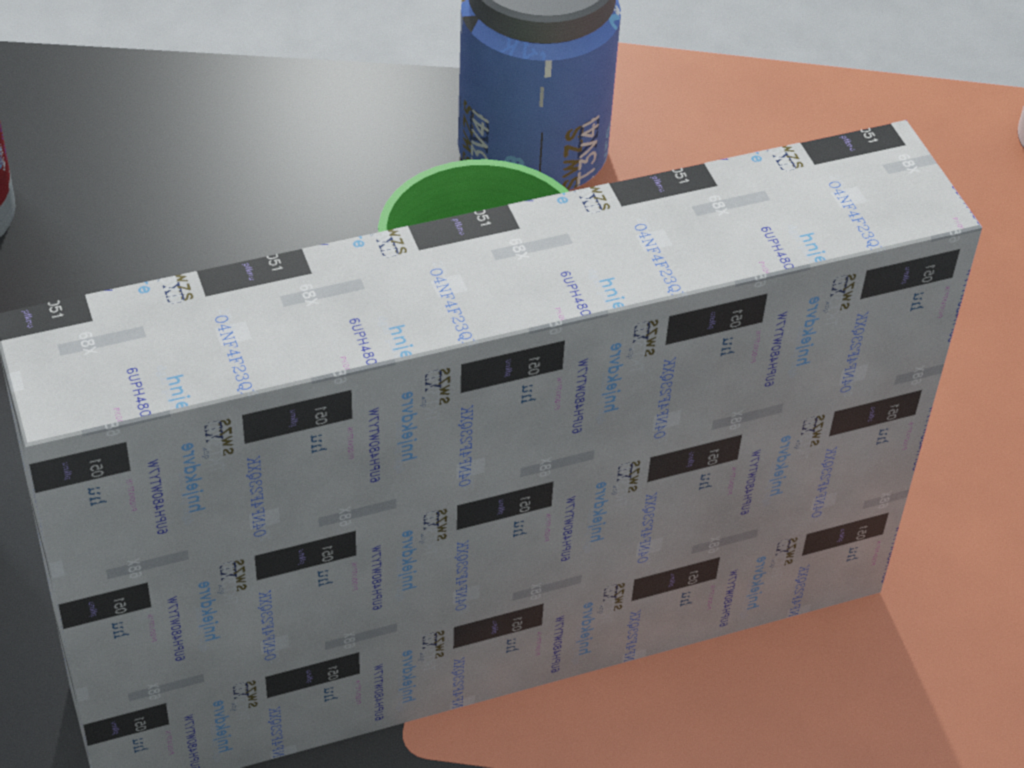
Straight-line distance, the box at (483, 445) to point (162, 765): 17 centimetres.
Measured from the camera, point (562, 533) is 71 centimetres away.
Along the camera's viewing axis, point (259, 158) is 96 centimetres out.
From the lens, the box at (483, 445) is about 66 centimetres away.
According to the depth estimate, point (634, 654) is 78 centimetres from the camera.
